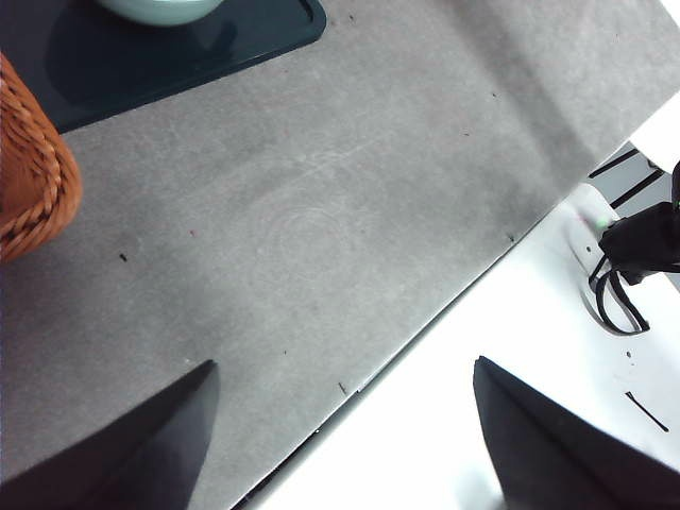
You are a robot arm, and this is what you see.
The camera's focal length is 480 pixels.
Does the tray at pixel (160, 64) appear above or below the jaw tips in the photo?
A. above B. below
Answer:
A
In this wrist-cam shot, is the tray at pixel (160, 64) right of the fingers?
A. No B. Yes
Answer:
A
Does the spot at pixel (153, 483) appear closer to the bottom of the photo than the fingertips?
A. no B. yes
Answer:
B
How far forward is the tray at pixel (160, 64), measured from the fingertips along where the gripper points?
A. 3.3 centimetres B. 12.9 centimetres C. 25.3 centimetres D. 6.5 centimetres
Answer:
C
